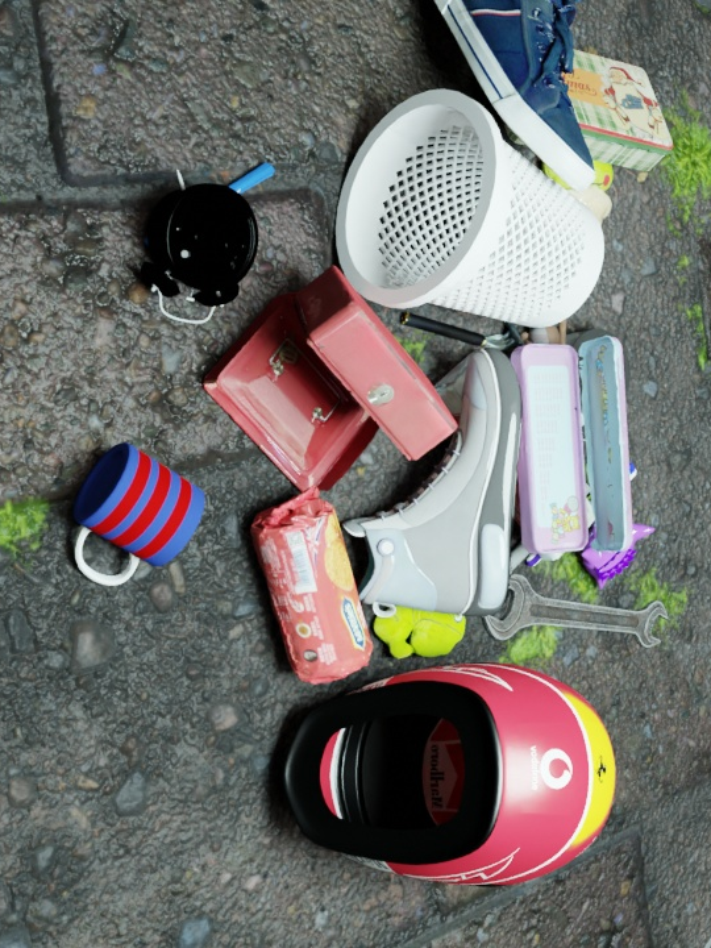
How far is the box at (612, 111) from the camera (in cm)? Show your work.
Edge pixels: (594, 53), (640, 171)
Real size ≈ 13.1 cm
Size in pixels = √((640 − 594)² + (171 − 53)²) = 127 px
Focal length ≈ 1210 px
Distance from the camera = focal length × real size ÷ size in pixels = 1210 × 13.1 ÷ 127 = 124.8 cm
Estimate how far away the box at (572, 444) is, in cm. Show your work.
Edge pixels: (583, 334), (597, 551)
Real size ≈ 21.5 cm
Size in pixels = √((597 − 583)² + (551 − 334)²) = 217 px
Distance from the camera = focal length × real size ÷ size in pixels = 1210 × 21.5 ÷ 217 = 119.9 cm
